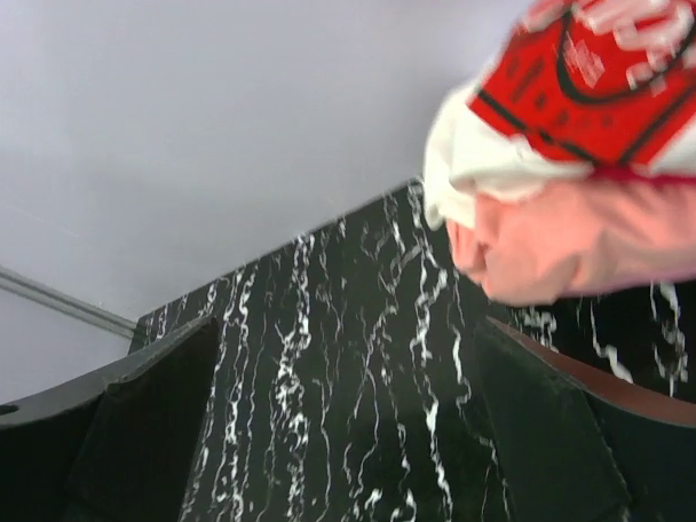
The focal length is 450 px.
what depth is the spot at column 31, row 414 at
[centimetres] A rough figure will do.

Depth: 7 cm.

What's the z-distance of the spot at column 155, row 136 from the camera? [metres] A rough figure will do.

The depth is 0.60 m.

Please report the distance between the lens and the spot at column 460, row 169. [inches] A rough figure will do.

Approximately 13 in.

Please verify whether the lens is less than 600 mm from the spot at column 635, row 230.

Yes

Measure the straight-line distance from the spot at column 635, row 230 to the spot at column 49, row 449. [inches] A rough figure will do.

Looks like 13 in.

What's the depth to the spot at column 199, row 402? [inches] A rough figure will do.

Its depth is about 5 in.

